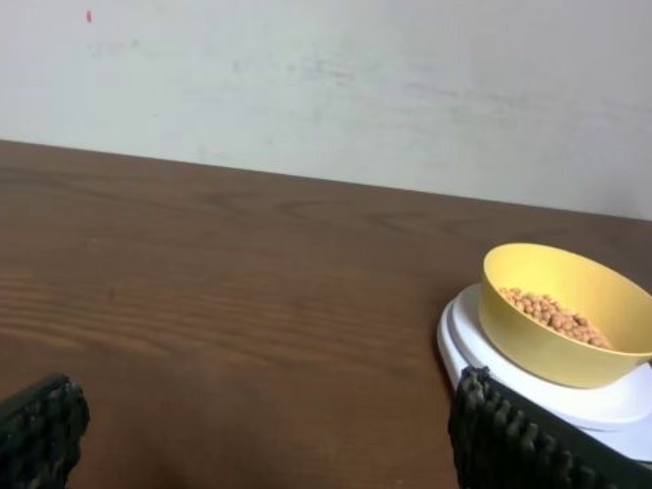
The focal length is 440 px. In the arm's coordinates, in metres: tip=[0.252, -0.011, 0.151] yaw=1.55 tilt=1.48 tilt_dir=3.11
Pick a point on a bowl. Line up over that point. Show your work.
Bowl: at (573, 315)
Spot straight below the gripper: below the picture
Offset right in the picture ~ 0.253 m
Offset up in the picture ~ 0.199 m
Picture right, in the arm's axes = (cos(yaw), sin(yaw)) = (cos(1.55), sin(1.55)) = (0.021, 1.000)
Picture up, in the arm's axes = (-sin(yaw), cos(yaw)) = (-1.000, 0.021)
Move = offset right * picture right + offset up * picture up = 0.253 * (0.021, 1.000) + 0.199 * (-1.000, 0.021) = (-0.194, 0.257) m
Target = tip + move = (0.252, -0.011) + (-0.194, 0.257) = (0.058, 0.246) m
Length of the move = sqrt((-0.194)**2 + 0.257**2) = 0.322 m
Lined up before moving (within 0.02 m)? 0.322 >= 0.02, so no
